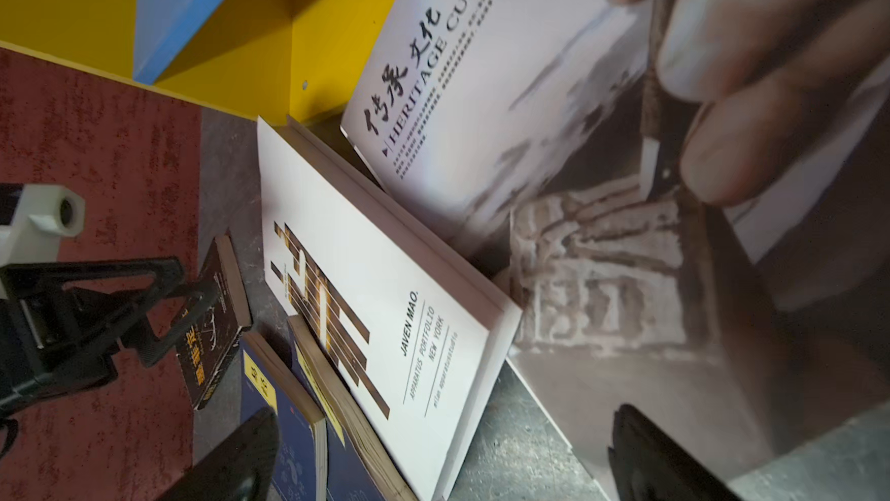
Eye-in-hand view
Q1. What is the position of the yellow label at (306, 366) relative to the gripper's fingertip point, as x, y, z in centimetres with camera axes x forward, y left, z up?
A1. (21.5, 12.2, -5.9)

